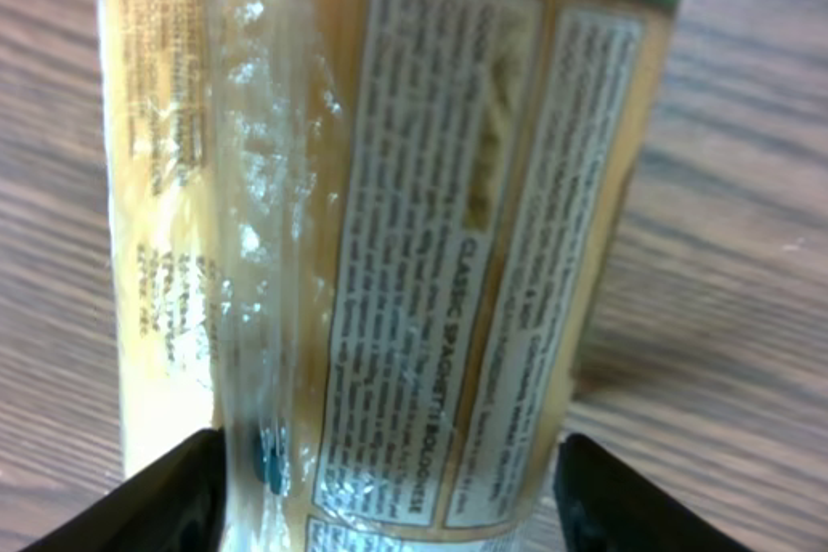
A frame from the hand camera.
Along the camera's viewing axis, the printed label at pixel (596,36) is 2.6 in out.
Along its longest axis, the printed label at pixel (596,36) measures 3.1 in.
